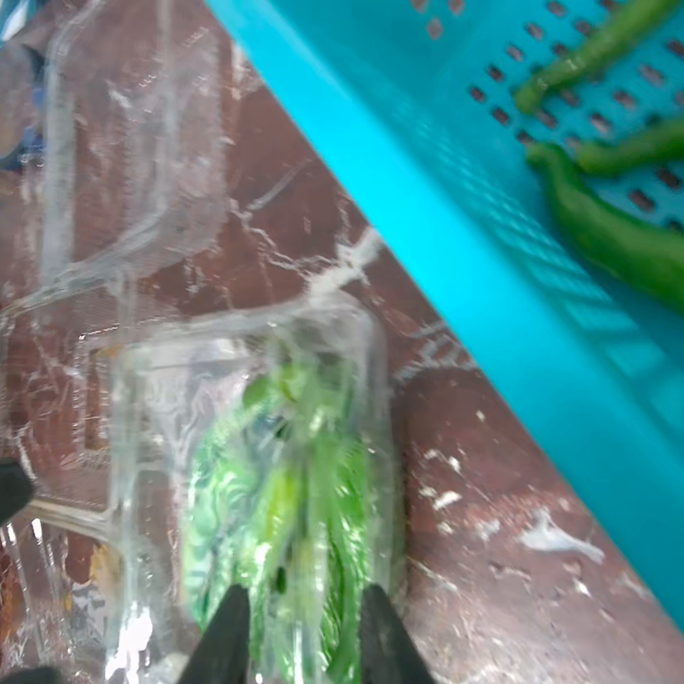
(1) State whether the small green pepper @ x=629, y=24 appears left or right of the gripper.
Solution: Right.
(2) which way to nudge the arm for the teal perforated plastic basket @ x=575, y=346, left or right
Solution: Right.
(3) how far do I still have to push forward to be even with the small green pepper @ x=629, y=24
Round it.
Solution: 12 cm.
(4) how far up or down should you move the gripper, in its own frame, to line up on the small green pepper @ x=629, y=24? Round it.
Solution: Up by 12 cm.
